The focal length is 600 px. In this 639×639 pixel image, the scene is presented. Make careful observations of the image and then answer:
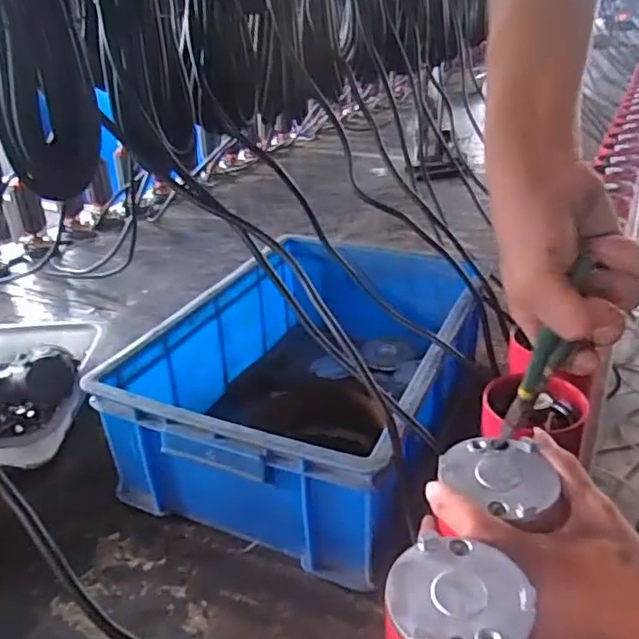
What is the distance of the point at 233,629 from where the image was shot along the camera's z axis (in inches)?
19.49

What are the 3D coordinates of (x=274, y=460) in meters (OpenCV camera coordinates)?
(-0.036, 0.112, 0.479)

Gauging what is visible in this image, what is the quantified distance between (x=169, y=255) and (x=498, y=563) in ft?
3.322

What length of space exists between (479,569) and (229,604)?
0.269m

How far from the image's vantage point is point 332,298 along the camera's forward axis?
841mm

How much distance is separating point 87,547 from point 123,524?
4.1cm

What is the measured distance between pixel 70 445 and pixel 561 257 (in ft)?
2.026

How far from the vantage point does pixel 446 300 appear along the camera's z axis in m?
0.777

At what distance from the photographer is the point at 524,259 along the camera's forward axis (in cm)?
31.7

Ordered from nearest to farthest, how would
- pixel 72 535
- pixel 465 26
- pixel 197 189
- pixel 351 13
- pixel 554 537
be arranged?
1. pixel 554 537
2. pixel 197 189
3. pixel 72 535
4. pixel 351 13
5. pixel 465 26

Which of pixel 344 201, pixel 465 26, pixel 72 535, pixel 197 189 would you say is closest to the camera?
pixel 197 189

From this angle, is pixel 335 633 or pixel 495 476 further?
pixel 335 633

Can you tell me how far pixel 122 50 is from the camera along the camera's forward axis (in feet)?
1.431

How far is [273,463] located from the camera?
1.575ft

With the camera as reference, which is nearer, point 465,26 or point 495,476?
point 495,476

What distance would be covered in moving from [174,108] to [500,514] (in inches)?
15.14

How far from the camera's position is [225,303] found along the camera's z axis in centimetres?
72.9

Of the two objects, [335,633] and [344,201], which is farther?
[344,201]

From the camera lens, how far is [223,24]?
0.524 m

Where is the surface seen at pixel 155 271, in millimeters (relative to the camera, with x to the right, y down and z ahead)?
(-309, -91, 1142)

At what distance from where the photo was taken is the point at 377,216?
139.4 cm

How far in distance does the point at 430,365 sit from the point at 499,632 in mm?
282

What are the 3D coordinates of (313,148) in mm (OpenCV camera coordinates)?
(-20, -550, 1917)
